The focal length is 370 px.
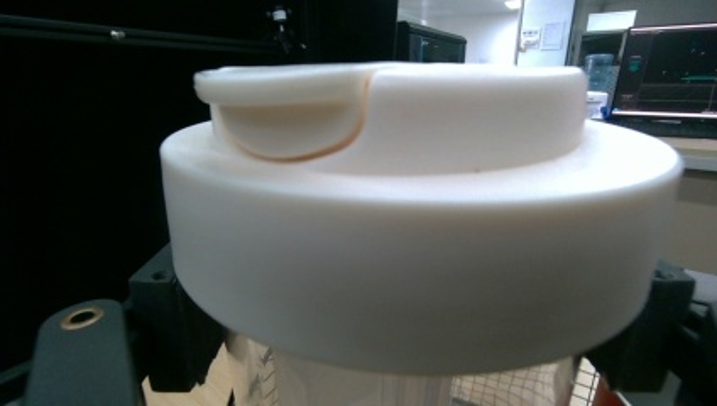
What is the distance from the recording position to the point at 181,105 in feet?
3.355

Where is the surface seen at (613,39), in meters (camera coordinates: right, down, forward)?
(2.511, -1.603, 3.586)

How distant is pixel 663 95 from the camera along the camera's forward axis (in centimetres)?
146.5

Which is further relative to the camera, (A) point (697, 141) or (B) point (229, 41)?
(A) point (697, 141)

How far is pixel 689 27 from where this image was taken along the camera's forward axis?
1.379 meters

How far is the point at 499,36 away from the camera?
12.431 feet

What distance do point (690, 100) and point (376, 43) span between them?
4.100 ft

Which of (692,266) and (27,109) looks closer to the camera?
(27,109)

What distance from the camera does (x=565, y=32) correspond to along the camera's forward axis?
375.8 centimetres

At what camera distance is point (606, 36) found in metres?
3.613

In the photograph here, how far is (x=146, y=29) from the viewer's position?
91.8 centimetres

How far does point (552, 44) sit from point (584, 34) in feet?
0.957

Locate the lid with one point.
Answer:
(423, 220)

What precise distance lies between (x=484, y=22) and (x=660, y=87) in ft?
8.507

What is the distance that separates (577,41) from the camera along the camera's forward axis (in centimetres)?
372.2

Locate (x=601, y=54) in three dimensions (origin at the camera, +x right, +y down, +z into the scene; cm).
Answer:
(246.7, -149.7, 369.6)

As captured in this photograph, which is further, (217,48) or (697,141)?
(697,141)

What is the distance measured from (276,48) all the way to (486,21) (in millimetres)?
3181
